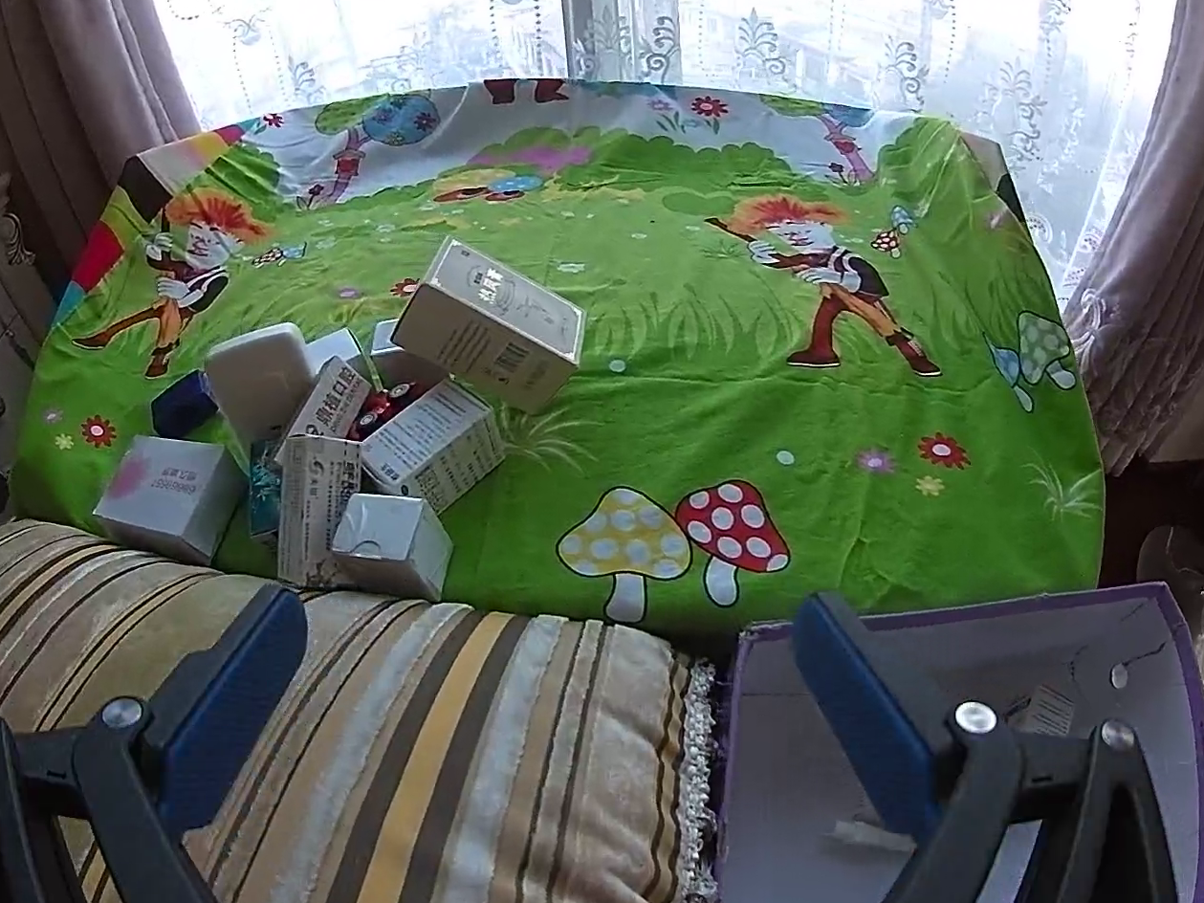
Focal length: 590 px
From the image, the width of the squarer white box near (438, 447) is estimated at 7 centimeters.
Weighing the squarer white box near (438, 447) against the striped cushion near (444, 844) for camera distance, the nearer is the striped cushion.
From the squarer white box near (438, 447) to the striped cushion near (444, 844) it is 19 centimeters.
